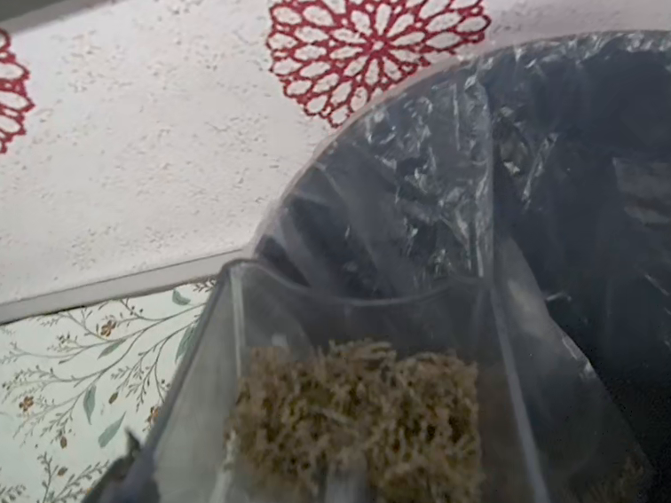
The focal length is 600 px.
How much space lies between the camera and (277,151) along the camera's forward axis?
53.2 centimetres

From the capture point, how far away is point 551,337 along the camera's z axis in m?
0.281

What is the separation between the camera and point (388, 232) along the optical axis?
0.783 feet

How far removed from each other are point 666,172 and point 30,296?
25.62 inches

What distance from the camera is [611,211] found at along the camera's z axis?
254mm

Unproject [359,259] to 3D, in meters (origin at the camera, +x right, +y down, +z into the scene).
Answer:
(0.009, 0.001, 0.238)

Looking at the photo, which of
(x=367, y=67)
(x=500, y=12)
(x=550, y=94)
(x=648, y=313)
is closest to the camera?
(x=550, y=94)

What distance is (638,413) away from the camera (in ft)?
0.907

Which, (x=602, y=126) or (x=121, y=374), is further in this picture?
(x=121, y=374)

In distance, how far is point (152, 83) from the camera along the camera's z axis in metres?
0.463

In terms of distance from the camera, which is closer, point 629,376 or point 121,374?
point 629,376

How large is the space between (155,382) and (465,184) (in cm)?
40.2

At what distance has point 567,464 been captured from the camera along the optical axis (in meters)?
0.273

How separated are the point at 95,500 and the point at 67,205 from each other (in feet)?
1.758

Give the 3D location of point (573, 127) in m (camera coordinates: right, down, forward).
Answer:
(0.097, -0.049, 0.241)

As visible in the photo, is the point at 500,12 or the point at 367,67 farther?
the point at 367,67

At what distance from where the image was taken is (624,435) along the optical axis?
0.278 metres

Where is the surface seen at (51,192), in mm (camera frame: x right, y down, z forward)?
(-269, -54, 557)

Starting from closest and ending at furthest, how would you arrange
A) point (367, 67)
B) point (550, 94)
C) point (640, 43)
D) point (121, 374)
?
point (640, 43)
point (550, 94)
point (367, 67)
point (121, 374)

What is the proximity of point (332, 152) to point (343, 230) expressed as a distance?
0.094ft

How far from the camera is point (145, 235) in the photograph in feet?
2.016

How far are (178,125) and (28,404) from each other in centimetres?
29.3

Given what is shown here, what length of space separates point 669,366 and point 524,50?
5.46 inches
